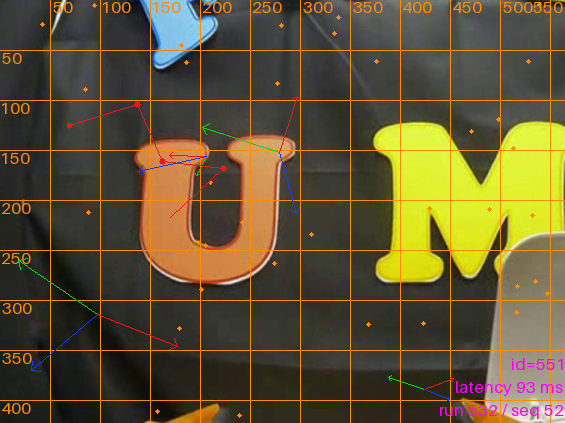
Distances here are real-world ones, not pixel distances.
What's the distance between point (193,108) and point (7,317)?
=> 59.7 cm
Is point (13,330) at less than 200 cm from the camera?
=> yes
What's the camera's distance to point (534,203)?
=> 64.8 cm
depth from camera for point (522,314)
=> 29.8 cm
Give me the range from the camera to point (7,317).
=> 75.5 cm
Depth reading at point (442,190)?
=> 68.2 cm
